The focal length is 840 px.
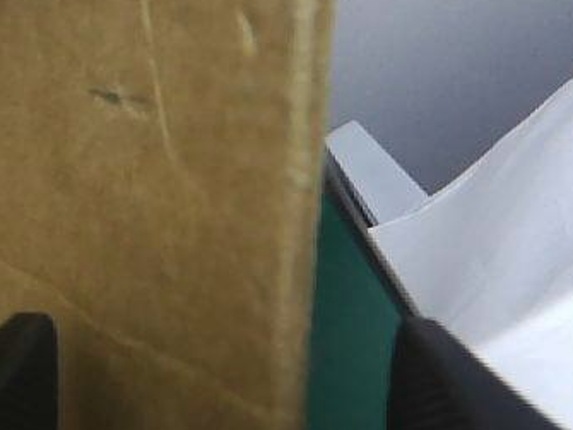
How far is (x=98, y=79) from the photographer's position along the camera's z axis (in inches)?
4.98

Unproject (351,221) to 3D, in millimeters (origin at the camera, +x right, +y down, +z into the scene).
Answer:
(14, 1, 185)

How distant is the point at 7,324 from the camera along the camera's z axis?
0.366 ft

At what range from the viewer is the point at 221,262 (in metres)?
0.10

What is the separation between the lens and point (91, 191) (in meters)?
0.13

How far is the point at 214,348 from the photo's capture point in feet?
0.34

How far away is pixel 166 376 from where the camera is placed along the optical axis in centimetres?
11.3

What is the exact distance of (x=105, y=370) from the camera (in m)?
0.13

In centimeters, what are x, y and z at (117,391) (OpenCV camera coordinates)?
(-2.5, 2.6, 12.4)

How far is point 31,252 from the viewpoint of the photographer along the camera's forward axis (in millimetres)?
152

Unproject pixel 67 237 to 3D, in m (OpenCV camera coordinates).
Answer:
(-0.036, 0.004, 0.138)

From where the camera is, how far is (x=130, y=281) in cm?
12.0

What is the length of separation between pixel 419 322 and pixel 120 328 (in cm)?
4.2
